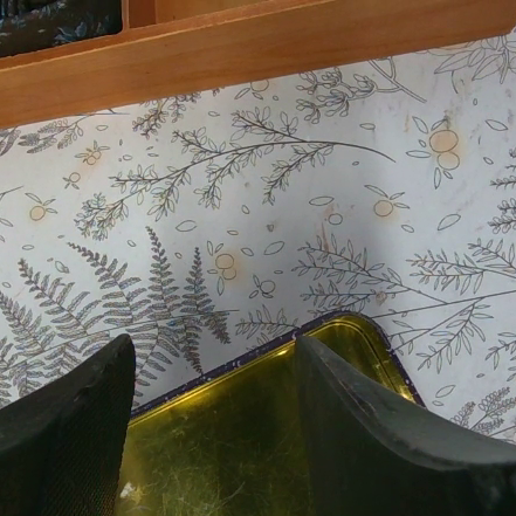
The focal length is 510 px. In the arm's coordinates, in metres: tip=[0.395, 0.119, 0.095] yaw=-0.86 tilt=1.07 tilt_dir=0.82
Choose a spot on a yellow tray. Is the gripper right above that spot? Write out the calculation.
Yellow tray: pixel (214, 502)
Where the gripper would land: (254, 359)
Offset right in the image ≈ -0.019 m
Offset up in the image ≈ -0.064 m
Image right, in the arm's axes = (cos(yaw), sin(yaw)) = (cos(-0.86), sin(-0.86)) = (0.652, -0.758)
Image up, in the arm's axes = (-sin(yaw), cos(yaw)) = (0.758, 0.652)
Move = offset right · image right + offset up · image up = -0.019 · (0.652, -0.758) + (-0.064) · (0.758, 0.652) = (-0.061, -0.027) m
Target = tip + move = (0.395, 0.119) + (-0.061, -0.027) = (0.334, 0.092) m
Length of the move = √((-0.061)² + (-0.027)²) = 0.067 m
Lined up (within 0.02 m)? 0.067 ≥ 0.02, so no
